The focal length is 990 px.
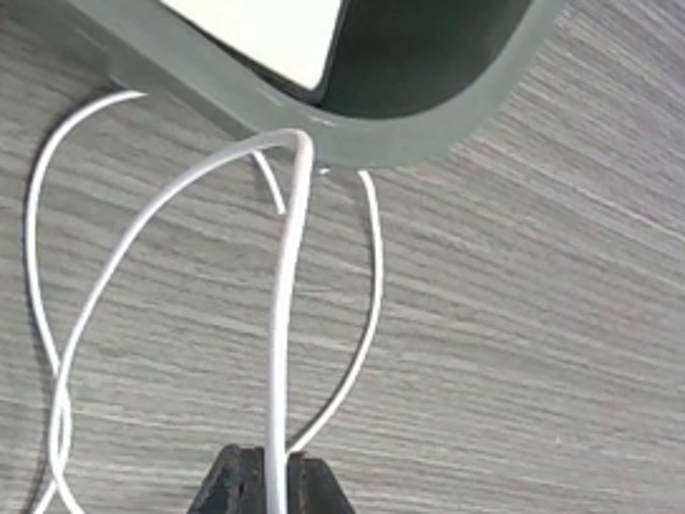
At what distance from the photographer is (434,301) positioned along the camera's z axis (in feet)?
0.916

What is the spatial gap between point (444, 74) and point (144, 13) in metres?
0.072

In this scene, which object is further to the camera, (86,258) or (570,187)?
(570,187)

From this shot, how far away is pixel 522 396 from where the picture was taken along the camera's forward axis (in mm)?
307

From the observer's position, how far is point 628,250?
13.48 inches

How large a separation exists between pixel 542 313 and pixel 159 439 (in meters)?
0.141

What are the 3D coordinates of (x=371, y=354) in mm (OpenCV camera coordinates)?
(8, 26, 264)

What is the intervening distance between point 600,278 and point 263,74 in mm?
182

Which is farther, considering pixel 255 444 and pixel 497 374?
pixel 497 374

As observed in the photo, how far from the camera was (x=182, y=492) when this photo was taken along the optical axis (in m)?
0.225

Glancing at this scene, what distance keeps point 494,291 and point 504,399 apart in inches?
1.33

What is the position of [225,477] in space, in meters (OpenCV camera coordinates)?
(-0.015, 0.028, 0.124)

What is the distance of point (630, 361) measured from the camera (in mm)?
346

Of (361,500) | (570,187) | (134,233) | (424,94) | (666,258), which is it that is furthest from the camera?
(666,258)

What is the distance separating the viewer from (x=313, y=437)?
0.822 ft

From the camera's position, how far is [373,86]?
19.9cm

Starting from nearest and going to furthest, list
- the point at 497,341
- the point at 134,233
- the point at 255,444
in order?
the point at 134,233 → the point at 255,444 → the point at 497,341

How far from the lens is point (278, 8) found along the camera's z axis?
18.9cm

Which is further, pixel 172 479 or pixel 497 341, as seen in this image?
pixel 497 341

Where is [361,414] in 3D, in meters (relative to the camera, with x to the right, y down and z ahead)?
(0.005, 0.042, 0.262)

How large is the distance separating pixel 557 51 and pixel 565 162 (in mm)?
34

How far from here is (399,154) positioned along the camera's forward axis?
18.1 cm

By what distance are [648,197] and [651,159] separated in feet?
0.042
